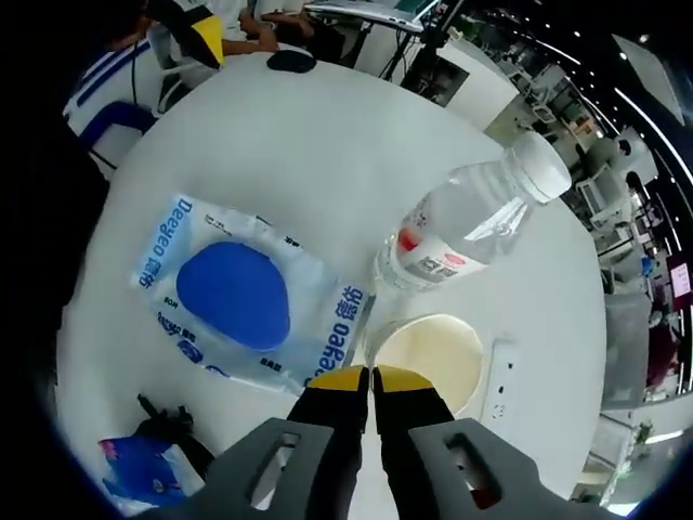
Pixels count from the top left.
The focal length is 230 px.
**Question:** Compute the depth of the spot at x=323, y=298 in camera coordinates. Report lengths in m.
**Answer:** 0.182

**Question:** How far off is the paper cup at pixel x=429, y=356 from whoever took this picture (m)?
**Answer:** 0.133

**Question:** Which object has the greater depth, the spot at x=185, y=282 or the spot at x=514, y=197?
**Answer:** spot at x=185, y=282

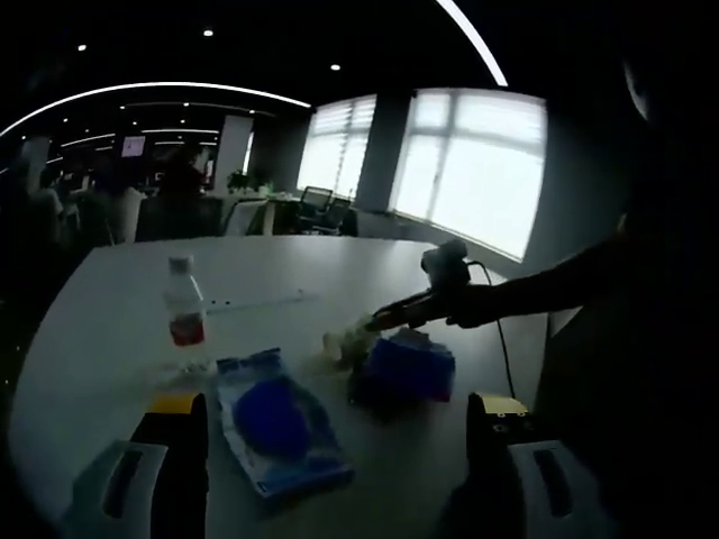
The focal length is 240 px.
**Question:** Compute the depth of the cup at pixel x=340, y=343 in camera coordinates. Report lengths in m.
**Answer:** 0.382

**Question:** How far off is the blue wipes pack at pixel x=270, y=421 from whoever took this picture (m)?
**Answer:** 0.244

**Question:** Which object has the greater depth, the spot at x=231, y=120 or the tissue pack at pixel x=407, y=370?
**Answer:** spot at x=231, y=120

